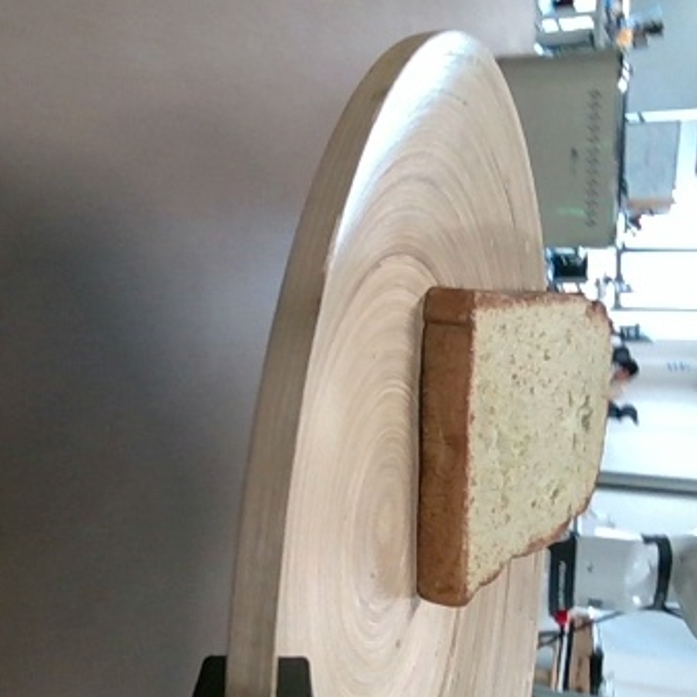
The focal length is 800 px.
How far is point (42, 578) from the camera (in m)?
0.282
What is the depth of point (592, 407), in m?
0.350
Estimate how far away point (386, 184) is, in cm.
22.7
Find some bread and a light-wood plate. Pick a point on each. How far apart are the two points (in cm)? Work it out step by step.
Bread: at (516, 366), depth ≈ 29.1 cm
Light-wood plate: at (419, 201), depth ≈ 24.8 cm
Offset across the image ≈ 6.4 cm
Depth offset = 29.1 − 24.8 = 4.3 cm
Total distance = √(offset across the image² + depth offset²) = √(6.4² + 4.3²) = 7.7 cm
